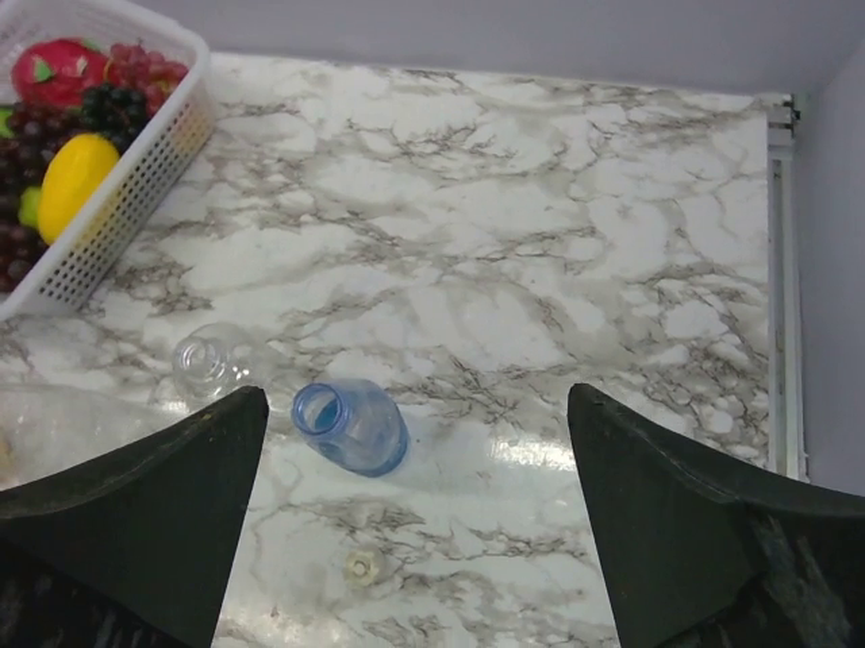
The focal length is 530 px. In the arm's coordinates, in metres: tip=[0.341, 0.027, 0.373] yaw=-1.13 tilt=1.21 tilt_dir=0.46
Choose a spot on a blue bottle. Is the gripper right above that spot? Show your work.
Blue bottle: pixel (354, 425)
Going straight down, the gripper lands at: (459, 476)
Error right in the picture ≈ -0.053 m
Error up in the picture ≈ 0.017 m
Picture right, in the arm's axes = (cos(yaw), sin(yaw)) = (cos(-1.13), sin(-1.13)) = (0.427, -0.904)
Picture up, in the arm's axes = (-sin(yaw), cos(yaw)) = (0.904, 0.427)
Move = error right * picture right + error up * picture up = -0.053 * (0.427, -0.904) + 0.017 * (0.904, 0.427) = (-0.007, 0.055) m
Goal = tip + move = (0.341, 0.027) + (-0.007, 0.055) = (0.334, 0.082) m
Length of the move = sqrt((-0.007)^2 + 0.055^2) = 0.055 m
Lined up (within 0.02 m)? 0.055 >= 0.02, so no
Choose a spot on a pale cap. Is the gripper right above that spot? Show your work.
Pale cap: pixel (358, 569)
Going straight down, the gripper lands at: (459, 476)
Error right in the picture ≈ -0.092 m
Error up in the picture ≈ -0.078 m
Picture right, in the arm's axes = (cos(yaw), sin(yaw)) = (cos(-1.13), sin(-1.13)) = (0.427, -0.904)
Picture up, in the arm's axes = (-sin(yaw), cos(yaw)) = (0.904, 0.427)
Move = error right * picture right + error up * picture up = -0.092 * (0.427, -0.904) + (-0.078) * (0.904, 0.427) = (-0.110, 0.050) m
Goal = tip + move = (0.341, 0.027) + (-0.110, 0.050) = (0.231, 0.077) m
Length of the move = sqrt((-0.110)^2 + 0.050^2) = 0.121 m
Lined up (within 0.02 m)? 0.121 >= 0.02, so no
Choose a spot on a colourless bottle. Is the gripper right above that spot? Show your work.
Colourless bottle: pixel (218, 359)
Going straight down, the gripper lands at: (459, 476)
Error right in the picture ≈ -0.155 m
Error up in the picture ≈ 0.069 m
Picture right, in the arm's axes = (cos(yaw), sin(yaw)) = (cos(-1.13), sin(-1.13)) = (0.427, -0.904)
Picture up, in the arm's axes = (-sin(yaw), cos(yaw)) = (0.904, 0.427)
Move = error right * picture right + error up * picture up = -0.155 * (0.427, -0.904) + 0.069 * (0.904, 0.427) = (-0.004, 0.170) m
Goal = tip + move = (0.341, 0.027) + (-0.004, 0.170) = (0.337, 0.197) m
Length of the move = sqrt((-0.004)^2 + 0.170^2) = 0.170 m
Lined up (within 0.02 m)? 0.170 >= 0.02, so no
